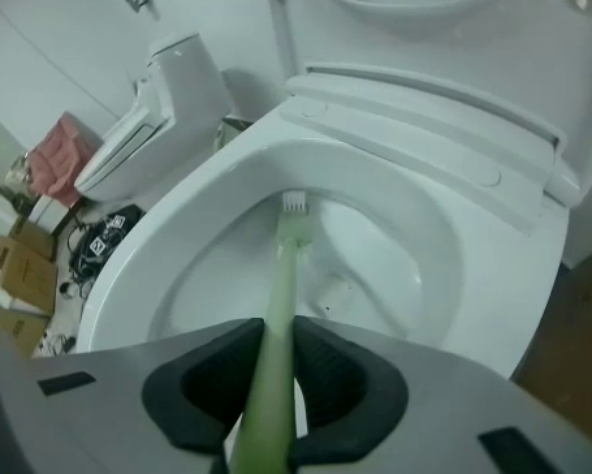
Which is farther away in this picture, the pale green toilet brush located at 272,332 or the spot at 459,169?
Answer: the spot at 459,169
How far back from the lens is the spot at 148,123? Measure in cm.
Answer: roughly 50cm
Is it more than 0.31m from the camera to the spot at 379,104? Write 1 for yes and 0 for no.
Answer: 0
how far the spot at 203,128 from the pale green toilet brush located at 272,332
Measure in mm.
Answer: roughly 766mm
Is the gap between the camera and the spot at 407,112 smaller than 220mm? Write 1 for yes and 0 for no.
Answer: 1
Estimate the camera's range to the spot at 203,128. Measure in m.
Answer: roughly 0.62m
